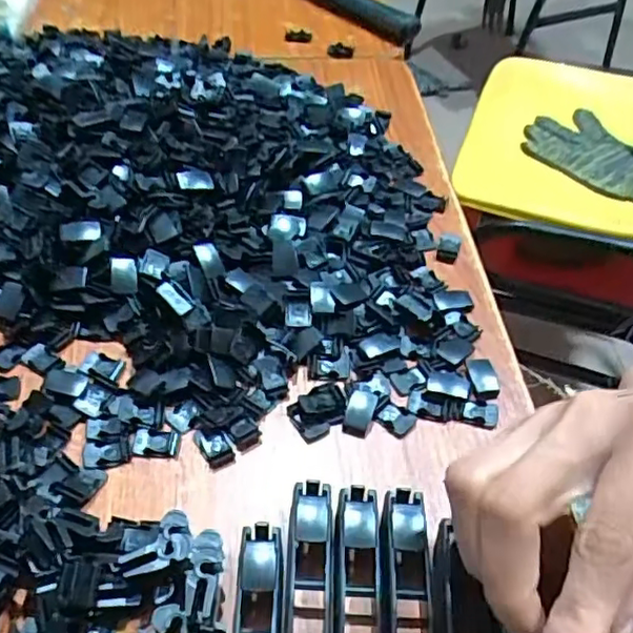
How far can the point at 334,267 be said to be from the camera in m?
0.345

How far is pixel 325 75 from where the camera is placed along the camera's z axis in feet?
1.712

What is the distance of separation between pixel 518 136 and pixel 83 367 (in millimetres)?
711

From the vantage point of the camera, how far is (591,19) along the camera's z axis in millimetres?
1751

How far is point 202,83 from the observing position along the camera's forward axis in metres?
0.419

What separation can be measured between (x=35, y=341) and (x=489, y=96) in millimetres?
750

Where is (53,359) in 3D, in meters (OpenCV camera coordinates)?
(-0.125, 0.021, 0.307)

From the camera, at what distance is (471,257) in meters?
0.373

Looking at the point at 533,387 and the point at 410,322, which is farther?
the point at 533,387

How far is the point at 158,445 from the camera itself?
280 millimetres

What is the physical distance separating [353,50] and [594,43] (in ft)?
5.176

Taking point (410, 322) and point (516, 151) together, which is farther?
point (516, 151)

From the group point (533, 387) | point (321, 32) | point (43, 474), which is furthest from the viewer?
point (321, 32)

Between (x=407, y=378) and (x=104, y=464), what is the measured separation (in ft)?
0.470

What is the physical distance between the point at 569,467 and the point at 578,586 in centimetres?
3.3

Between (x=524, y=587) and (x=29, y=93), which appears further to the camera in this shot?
(x=29, y=93)

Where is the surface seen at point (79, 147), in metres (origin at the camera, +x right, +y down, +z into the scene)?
(-0.129, -0.089, 0.364)

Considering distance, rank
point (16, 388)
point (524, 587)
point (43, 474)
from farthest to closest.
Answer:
point (16, 388), point (43, 474), point (524, 587)

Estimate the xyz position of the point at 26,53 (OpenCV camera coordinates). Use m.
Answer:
(-0.187, -0.167, 0.440)

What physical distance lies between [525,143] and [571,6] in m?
1.013

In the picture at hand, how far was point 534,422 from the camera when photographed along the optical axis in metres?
0.209

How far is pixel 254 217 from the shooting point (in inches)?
14.52

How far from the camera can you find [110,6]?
56.0 centimetres
